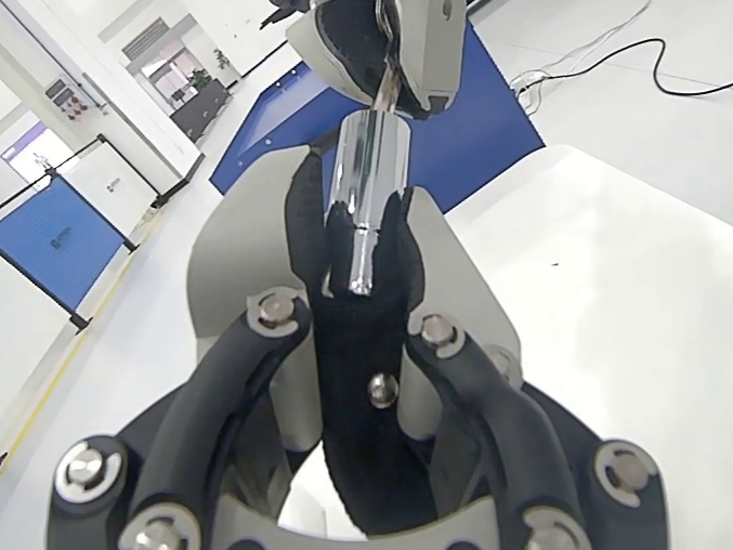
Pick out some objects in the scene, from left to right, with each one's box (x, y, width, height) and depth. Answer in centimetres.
1. white partition panel: [65, 143, 92, 94]; 567.7 cm
2. dark gray cabinet: [171, 82, 59, 61]; 762.0 cm
3. blue partition panel: [211, 26, 331, 186]; 71.1 cm

